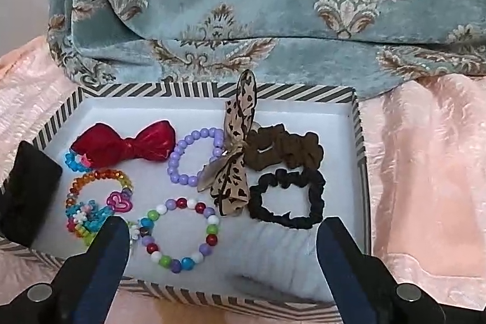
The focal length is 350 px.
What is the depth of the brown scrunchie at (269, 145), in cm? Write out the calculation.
True size ≈ 7.0 cm
Edge pixels: (245, 147), (321, 146)
Apparent size = √((321 − 245)² + (147 − 146)²) = 76 px
Depth = focal length × true size ÷ apparent size = 350 × 7.0 ÷ 76 = 32.2 cm
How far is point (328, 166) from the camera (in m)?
0.304
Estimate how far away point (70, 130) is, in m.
0.391
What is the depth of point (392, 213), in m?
0.241
